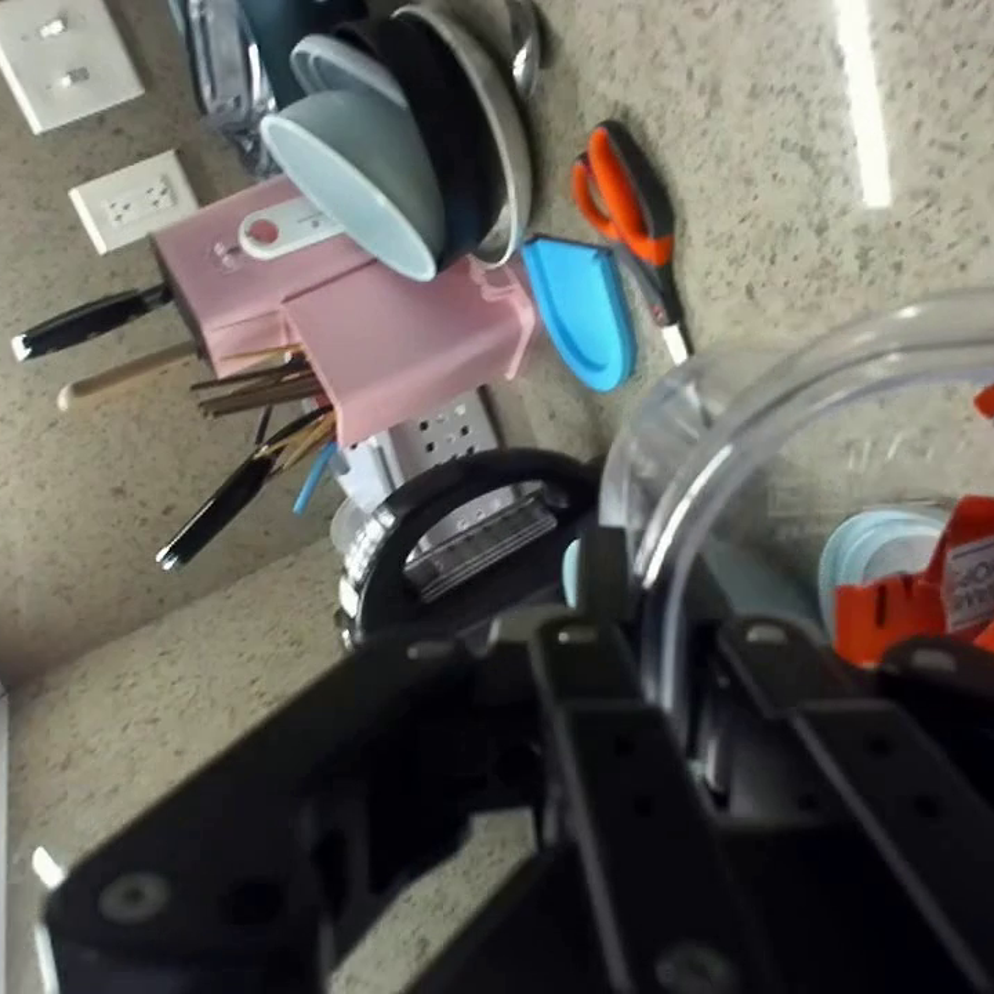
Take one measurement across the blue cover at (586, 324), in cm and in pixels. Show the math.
Actual size ≈ 10.0 cm
Endpoints: (563, 240), (605, 391)
Size in pixels = √((605 − 563)² + (391 − 240)²) = 157 px
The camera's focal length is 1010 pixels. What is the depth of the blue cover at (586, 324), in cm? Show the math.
Distance from the camera = focal length × actual size ÷ size in pixels = 1010 × 10.0 ÷ 157 = 64.3 cm
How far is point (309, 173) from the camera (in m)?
0.672
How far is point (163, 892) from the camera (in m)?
0.085
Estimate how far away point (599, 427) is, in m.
0.738
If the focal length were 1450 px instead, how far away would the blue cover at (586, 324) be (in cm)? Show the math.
Distance from the camera = focal length × actual size ÷ size in pixels = 1450 × 10.0 ÷ 157 = 92.4 cm
